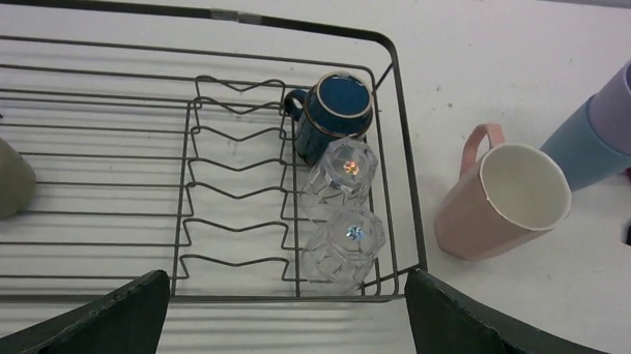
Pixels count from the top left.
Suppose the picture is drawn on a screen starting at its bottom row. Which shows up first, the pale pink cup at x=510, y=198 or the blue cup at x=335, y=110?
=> The pale pink cup.
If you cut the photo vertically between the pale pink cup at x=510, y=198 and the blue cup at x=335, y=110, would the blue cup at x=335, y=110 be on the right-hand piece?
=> No.
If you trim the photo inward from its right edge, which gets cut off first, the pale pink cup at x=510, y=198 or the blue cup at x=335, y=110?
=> The pale pink cup.
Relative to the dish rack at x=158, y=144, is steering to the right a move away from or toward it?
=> Away from.
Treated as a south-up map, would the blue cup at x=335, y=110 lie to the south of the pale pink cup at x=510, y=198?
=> Yes.
